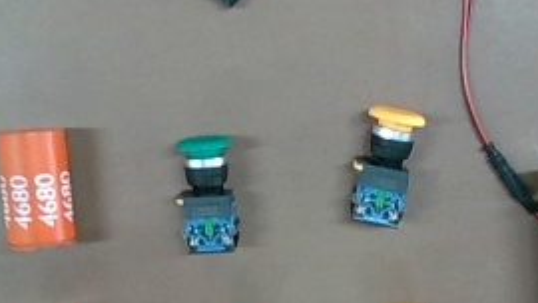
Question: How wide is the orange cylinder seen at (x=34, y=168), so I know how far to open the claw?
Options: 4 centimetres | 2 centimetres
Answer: 4 centimetres

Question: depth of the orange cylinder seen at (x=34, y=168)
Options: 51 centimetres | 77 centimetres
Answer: 51 centimetres

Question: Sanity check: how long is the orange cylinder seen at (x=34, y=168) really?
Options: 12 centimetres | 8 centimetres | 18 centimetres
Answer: 8 centimetres

